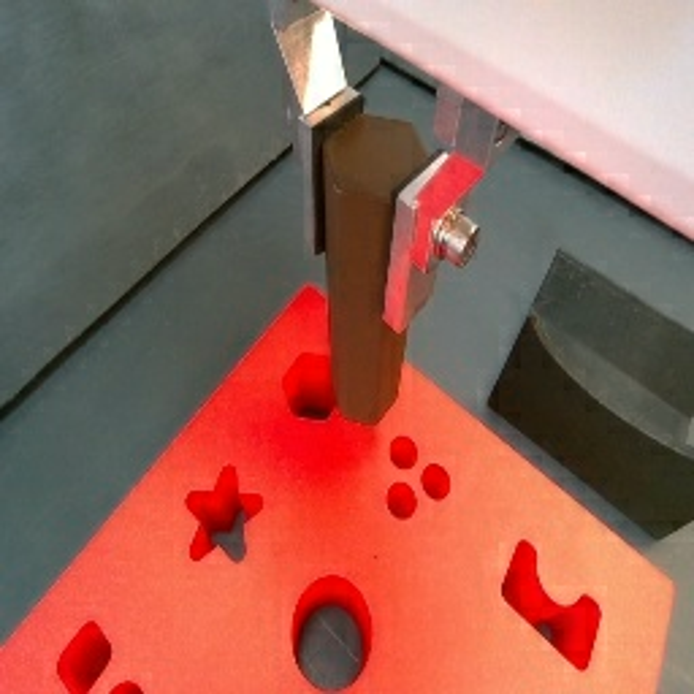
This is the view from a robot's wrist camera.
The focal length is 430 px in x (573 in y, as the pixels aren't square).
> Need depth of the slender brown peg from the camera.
From the lens, the slender brown peg is about 0.13 m away.
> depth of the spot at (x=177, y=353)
Seen from the camera, the spot at (x=177, y=353) lies at a depth of 0.30 m.
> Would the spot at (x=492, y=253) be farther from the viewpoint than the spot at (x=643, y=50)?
yes
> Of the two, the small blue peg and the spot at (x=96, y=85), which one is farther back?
I can't spot any small blue peg.
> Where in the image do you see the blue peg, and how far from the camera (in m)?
This image doesn't seem to have a blue peg in it.
